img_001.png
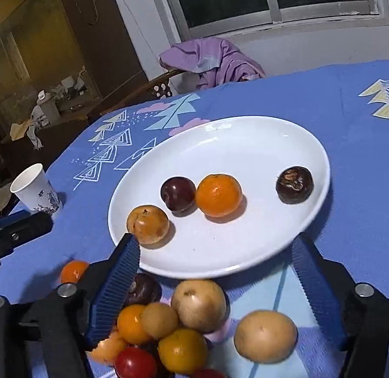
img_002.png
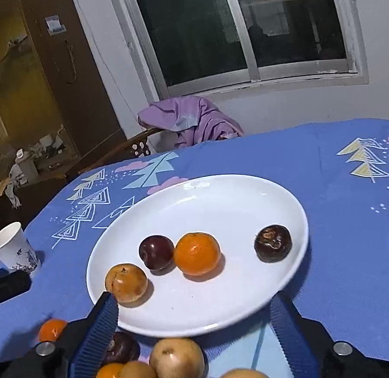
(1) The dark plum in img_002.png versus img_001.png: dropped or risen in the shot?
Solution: Dropped
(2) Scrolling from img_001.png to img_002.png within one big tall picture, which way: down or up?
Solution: Up
